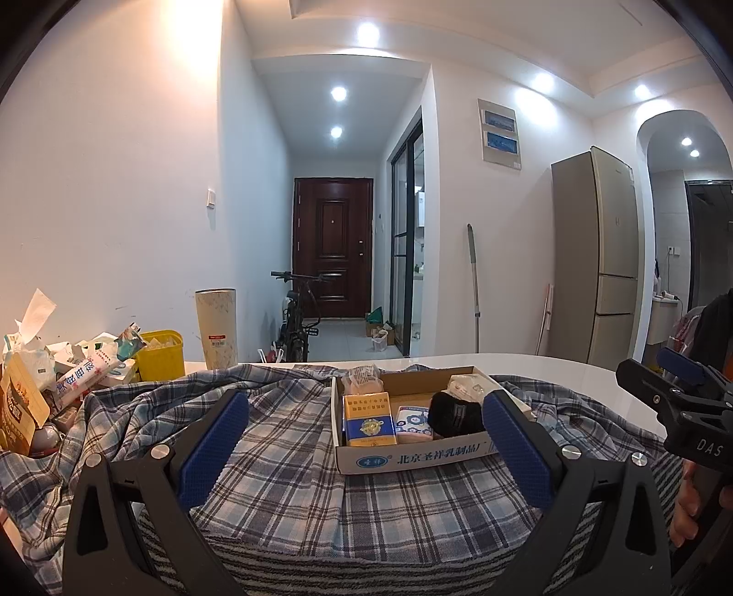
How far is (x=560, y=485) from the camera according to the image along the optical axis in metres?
0.050

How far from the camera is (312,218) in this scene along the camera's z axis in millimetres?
4100

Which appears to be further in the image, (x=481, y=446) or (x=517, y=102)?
(x=517, y=102)

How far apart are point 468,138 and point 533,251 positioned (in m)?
0.893

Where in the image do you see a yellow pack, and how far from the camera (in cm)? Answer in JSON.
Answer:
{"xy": [369, 420], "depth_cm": 29.9}

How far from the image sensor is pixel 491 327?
1.732 m

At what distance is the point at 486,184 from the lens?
1582 millimetres

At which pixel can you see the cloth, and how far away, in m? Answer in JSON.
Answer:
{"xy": [284, 440], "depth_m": 0.320}

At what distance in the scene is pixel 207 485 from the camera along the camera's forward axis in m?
0.068

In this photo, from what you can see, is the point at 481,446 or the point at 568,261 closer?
the point at 481,446

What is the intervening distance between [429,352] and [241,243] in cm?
147.7

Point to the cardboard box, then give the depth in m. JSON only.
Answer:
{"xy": [412, 451], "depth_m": 0.261}

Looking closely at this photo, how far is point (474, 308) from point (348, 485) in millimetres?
1619

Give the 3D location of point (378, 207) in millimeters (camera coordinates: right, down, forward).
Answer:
(180, -1469, 3885)

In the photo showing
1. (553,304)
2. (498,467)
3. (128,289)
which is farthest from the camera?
(553,304)

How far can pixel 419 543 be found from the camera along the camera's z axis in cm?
17.1

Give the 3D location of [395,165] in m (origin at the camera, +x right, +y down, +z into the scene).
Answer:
(0.352, -1.721, 3.050)

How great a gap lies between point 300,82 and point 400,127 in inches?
44.26

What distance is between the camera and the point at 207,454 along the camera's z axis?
0.073 m

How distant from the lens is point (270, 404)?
39.0 cm
